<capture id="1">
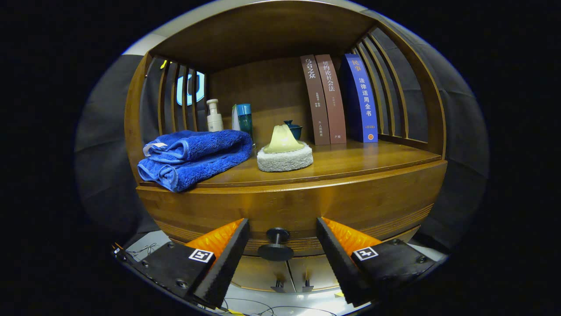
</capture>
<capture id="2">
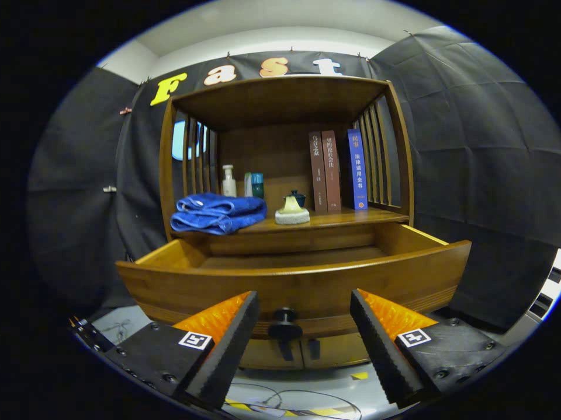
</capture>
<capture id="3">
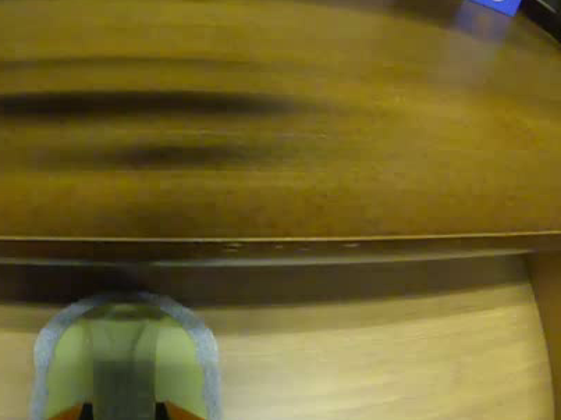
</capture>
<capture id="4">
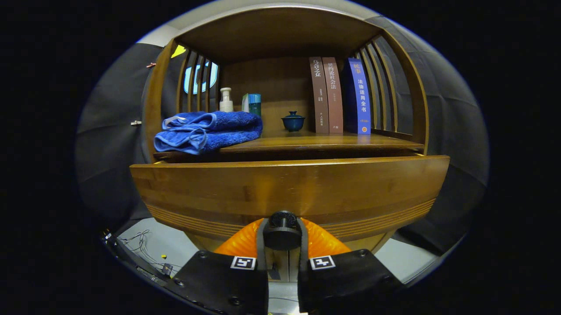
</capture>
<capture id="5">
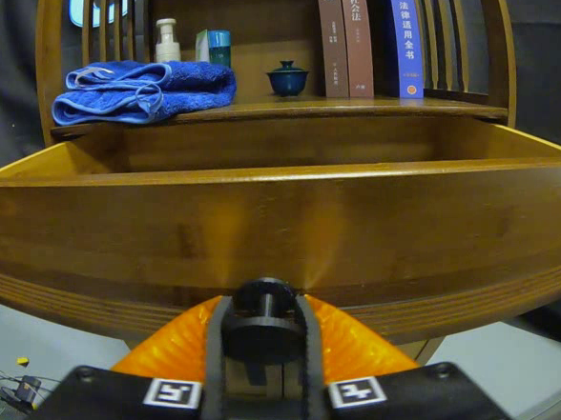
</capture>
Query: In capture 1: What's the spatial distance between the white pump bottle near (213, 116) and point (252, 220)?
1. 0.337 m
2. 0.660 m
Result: 1
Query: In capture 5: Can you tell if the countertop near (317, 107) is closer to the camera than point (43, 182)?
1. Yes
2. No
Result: 2
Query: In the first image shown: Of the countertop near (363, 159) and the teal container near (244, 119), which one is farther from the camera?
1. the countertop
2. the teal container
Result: 2
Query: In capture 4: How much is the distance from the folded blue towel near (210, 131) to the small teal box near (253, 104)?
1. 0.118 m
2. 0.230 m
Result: 2
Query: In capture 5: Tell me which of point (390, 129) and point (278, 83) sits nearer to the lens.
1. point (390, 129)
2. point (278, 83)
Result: 1
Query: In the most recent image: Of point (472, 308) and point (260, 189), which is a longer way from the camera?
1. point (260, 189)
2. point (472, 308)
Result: 2
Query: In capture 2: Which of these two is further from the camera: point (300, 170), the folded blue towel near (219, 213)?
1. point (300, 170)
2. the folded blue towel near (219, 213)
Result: 1
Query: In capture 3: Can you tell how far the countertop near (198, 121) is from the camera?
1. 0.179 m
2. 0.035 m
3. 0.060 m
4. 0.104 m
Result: 4
